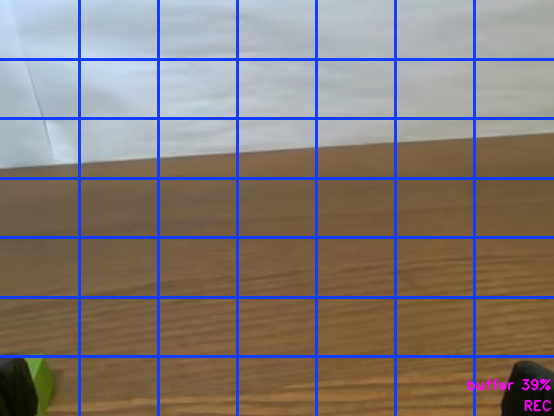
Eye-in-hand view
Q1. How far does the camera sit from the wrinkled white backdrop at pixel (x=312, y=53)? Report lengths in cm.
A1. 57.8 centimetres

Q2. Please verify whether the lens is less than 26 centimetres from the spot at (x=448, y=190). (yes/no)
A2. No

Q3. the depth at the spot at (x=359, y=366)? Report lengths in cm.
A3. 31.8 centimetres

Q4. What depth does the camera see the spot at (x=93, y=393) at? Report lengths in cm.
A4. 30.3 centimetres

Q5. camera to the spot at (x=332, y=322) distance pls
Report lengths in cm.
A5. 35.4 centimetres

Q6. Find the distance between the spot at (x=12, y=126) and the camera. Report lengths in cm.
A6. 59.3 centimetres

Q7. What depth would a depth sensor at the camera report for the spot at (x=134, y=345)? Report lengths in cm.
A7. 33.9 centimetres

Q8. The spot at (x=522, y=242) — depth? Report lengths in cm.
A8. 43.7 centimetres

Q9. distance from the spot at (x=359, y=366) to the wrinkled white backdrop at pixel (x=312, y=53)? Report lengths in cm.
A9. 38.6 centimetres

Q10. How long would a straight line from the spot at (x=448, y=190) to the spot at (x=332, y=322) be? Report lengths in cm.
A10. 24.8 centimetres

